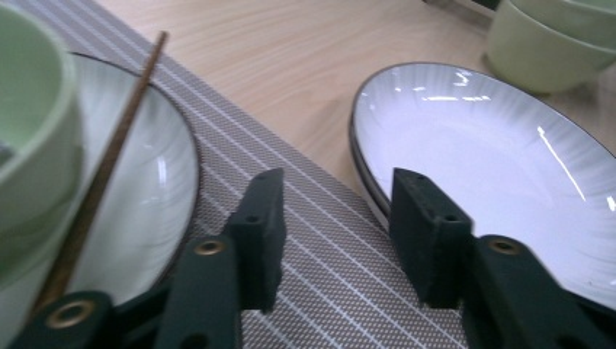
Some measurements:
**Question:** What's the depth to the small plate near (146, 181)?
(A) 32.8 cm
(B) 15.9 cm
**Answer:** B

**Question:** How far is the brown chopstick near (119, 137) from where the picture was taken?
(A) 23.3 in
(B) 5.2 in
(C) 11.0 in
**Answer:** B

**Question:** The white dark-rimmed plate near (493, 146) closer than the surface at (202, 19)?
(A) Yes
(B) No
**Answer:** A

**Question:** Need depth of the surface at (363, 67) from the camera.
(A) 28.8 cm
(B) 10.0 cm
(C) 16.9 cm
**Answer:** A

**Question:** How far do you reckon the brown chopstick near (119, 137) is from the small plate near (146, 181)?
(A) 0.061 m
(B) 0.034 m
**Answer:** B

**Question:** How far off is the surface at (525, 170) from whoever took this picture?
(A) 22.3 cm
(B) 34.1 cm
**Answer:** A

